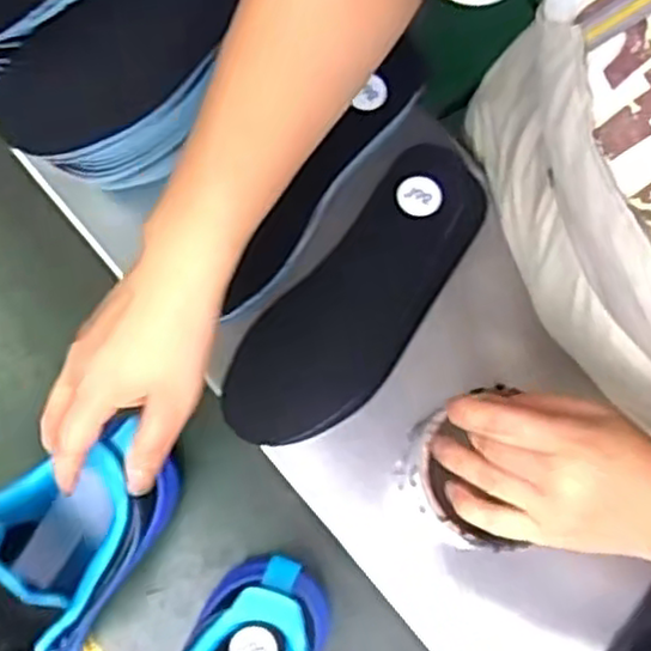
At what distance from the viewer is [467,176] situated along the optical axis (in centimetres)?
57.1

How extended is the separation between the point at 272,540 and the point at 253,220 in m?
0.259

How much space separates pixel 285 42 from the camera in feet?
1.172

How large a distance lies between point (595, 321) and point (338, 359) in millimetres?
169

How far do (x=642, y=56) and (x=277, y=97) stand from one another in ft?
0.524

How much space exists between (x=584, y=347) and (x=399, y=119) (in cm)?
21.3

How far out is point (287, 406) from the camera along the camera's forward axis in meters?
0.538

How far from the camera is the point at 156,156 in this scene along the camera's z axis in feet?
1.734

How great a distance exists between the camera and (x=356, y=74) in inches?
14.68

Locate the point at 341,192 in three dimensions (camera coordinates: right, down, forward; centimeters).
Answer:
(1.1, -9.2, 58.1)

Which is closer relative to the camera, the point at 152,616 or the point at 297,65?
the point at 297,65

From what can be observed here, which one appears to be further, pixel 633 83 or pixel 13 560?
pixel 13 560

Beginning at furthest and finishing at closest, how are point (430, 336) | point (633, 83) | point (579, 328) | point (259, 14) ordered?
point (430, 336) → point (579, 328) → point (259, 14) → point (633, 83)

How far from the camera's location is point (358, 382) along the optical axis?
546 millimetres

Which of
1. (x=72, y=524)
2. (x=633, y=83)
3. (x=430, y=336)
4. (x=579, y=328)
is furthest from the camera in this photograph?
(x=430, y=336)

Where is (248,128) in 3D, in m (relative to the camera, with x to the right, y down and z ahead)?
(-0.034, -0.086, 0.368)

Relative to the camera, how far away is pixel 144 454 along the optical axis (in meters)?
0.411

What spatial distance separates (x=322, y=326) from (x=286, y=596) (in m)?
0.182

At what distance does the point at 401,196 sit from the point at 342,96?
196mm

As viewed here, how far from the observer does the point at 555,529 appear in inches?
15.70

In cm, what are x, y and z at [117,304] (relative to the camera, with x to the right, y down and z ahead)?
(-9.8, -1.0, 39.7)

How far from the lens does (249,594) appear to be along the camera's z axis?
44.1cm
